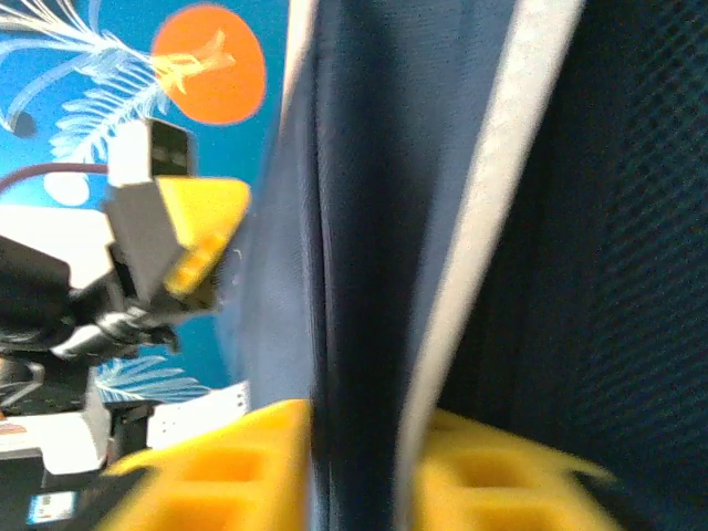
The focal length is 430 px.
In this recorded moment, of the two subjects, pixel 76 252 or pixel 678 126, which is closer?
pixel 678 126

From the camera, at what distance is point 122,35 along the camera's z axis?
586 mm

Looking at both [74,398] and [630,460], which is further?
[74,398]

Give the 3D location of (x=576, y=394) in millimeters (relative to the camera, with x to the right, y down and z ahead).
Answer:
(44, 26, 84)

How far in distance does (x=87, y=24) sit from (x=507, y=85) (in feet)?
2.264

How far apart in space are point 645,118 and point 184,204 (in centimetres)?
17.5

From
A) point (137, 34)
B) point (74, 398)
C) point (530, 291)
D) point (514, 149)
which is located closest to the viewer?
point (514, 149)

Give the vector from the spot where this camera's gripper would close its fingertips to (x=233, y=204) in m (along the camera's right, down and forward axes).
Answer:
(-0.057, -0.063, 0.113)

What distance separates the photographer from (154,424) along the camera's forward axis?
517 millimetres

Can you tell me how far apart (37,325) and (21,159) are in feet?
1.531

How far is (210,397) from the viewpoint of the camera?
0.511 m

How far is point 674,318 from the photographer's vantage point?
79 millimetres

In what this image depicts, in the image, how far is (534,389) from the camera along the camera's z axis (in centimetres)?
8.8

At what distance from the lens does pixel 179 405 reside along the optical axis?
1.704 ft

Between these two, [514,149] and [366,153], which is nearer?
[514,149]

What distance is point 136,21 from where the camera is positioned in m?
0.586

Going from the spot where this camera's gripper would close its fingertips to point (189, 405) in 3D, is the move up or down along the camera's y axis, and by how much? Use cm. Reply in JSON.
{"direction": "down", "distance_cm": 13.5}

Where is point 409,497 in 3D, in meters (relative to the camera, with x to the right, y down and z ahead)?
(0.011, 0.042, 0.077)

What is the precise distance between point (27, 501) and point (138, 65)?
2.573ft

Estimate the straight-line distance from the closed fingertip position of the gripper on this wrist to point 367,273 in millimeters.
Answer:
33

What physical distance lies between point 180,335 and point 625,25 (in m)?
0.765

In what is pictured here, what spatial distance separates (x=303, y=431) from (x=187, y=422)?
0.485 meters

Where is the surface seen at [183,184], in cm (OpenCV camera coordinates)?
(-7.7, -3.7, 19.9)

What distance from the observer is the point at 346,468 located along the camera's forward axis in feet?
0.292

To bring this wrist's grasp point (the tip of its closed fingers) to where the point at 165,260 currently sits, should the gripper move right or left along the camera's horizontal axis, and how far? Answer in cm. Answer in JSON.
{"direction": "left", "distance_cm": 8.7}

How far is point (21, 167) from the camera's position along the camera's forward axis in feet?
1.966

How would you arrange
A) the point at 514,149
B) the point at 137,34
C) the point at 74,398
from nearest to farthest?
the point at 514,149 → the point at 74,398 → the point at 137,34
